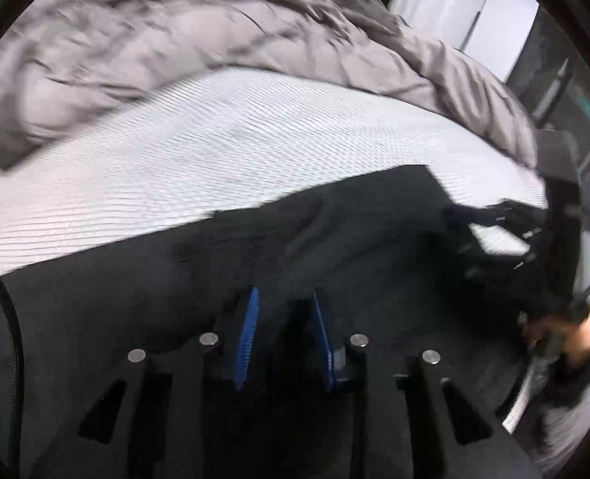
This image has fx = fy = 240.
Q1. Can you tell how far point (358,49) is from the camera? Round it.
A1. 17 inches

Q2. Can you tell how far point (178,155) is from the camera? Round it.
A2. 9 inches

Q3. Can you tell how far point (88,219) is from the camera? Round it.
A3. 7 inches

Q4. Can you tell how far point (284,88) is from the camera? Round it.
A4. 15 inches

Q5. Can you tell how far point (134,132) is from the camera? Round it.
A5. 10 inches

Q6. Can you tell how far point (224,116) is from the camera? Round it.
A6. 12 inches

